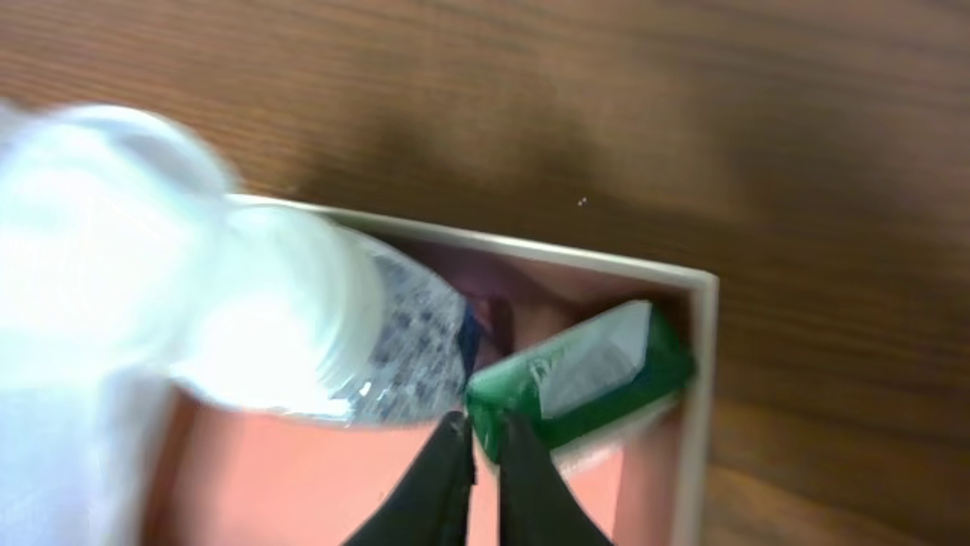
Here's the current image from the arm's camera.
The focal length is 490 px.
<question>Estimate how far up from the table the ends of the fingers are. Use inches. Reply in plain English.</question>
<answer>The drop is 4.6 in.</answer>
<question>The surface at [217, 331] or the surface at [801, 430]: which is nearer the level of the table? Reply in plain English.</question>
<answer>It's the surface at [801, 430].</answer>
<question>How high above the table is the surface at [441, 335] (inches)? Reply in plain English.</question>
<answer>Its height is 4.0 in.</answer>
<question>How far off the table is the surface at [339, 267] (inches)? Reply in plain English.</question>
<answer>Its height is 4.8 in.</answer>
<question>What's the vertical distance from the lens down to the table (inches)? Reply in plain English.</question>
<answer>The camera is at 8.5 in.</answer>
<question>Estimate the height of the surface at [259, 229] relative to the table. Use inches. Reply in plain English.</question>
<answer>Its height is 5.2 in.</answer>
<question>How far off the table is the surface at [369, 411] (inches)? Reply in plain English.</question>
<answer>It's 4.1 in up.</answer>
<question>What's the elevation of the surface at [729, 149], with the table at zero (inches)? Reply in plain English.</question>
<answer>Its height is 0.0 in.</answer>
